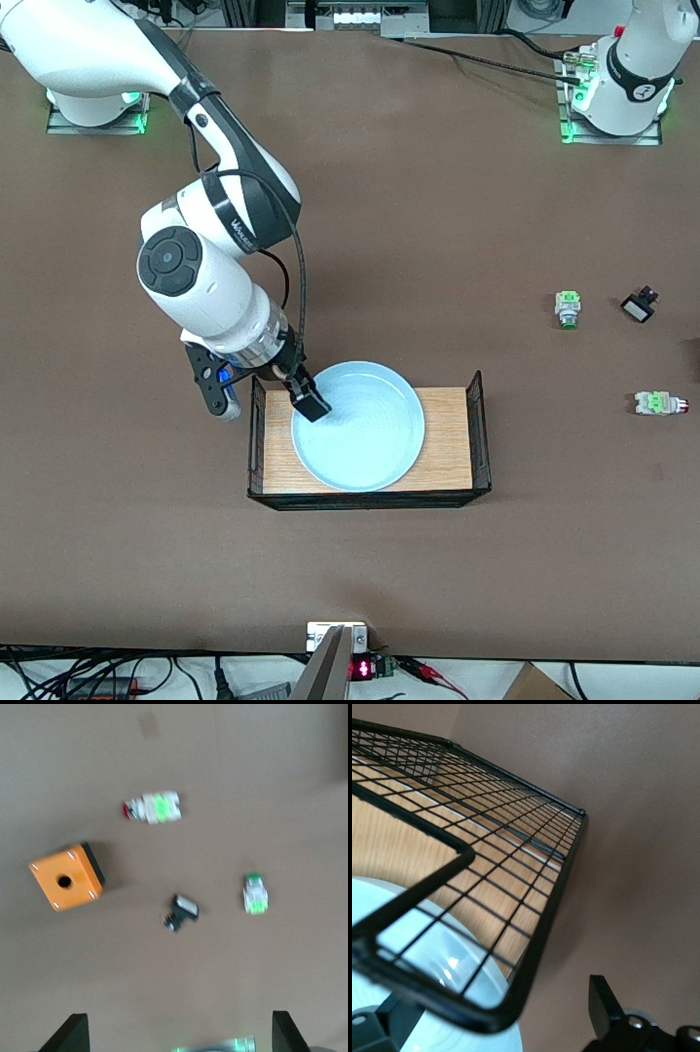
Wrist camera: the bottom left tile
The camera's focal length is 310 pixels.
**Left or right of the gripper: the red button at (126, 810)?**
Left.

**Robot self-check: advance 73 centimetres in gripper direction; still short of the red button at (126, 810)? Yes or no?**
No.

